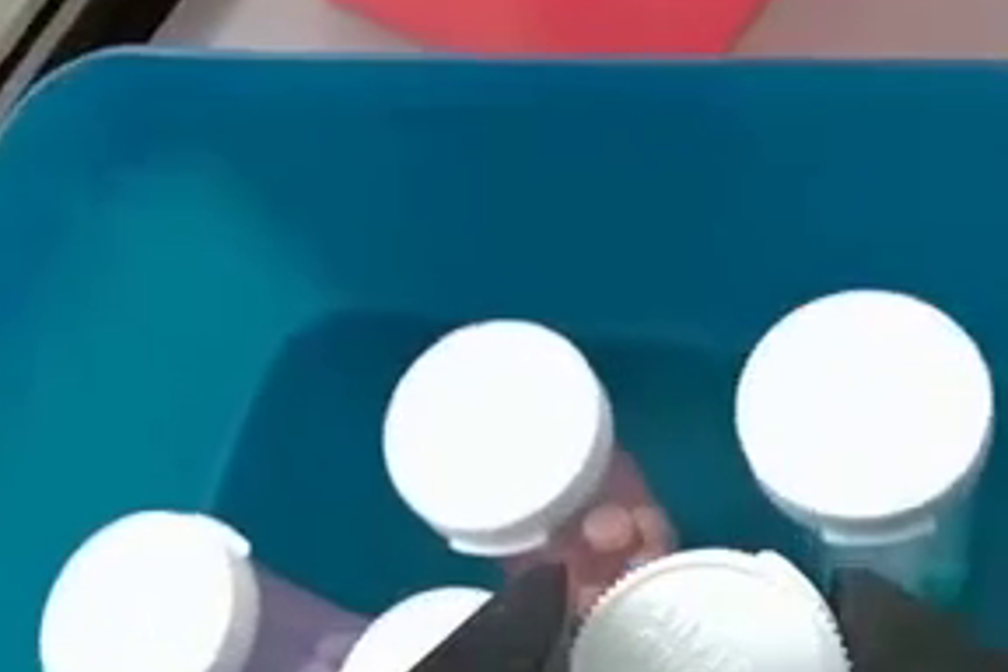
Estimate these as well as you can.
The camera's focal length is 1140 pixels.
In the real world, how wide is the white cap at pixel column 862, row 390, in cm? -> I'd estimate 2.7 centimeters.
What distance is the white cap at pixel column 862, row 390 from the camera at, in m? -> The white cap at pixel column 862, row 390 sits about 0.119 meters away.
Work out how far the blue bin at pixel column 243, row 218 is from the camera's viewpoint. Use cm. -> Maybe 19.9 centimeters.
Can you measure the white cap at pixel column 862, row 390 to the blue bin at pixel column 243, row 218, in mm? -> About 125 millimeters, straight-line.
